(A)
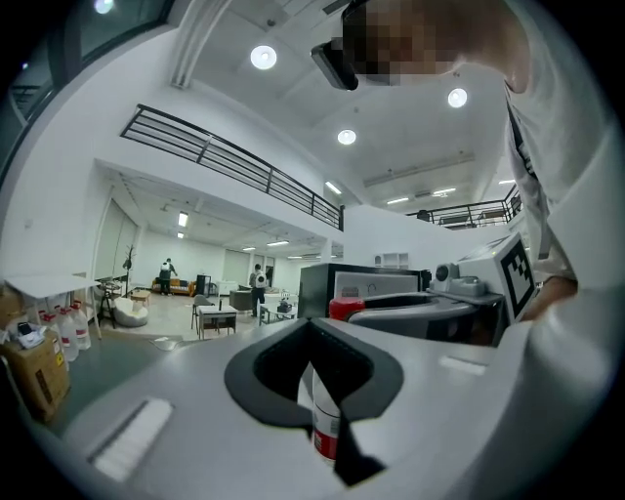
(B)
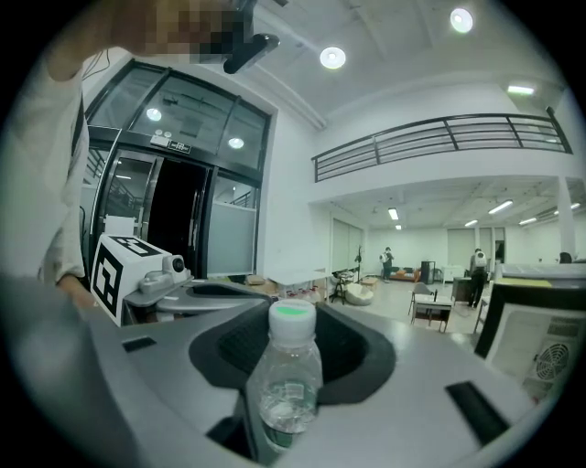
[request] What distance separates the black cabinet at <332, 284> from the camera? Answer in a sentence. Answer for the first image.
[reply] Seen from the camera, the black cabinet at <332, 284> lies at a depth of 1.3 ft.
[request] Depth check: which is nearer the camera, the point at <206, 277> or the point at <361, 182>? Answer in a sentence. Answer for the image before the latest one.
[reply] For the point at <206, 277> versus the point at <361, 182>, closer to the camera is the point at <206, 277>.
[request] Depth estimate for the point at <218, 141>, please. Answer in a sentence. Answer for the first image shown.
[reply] The depth of the point at <218, 141> is 7.7 ft.
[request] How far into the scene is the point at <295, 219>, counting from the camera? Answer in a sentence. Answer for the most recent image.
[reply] The distance between the lens and the point at <295, 219> is 10.0 ft.
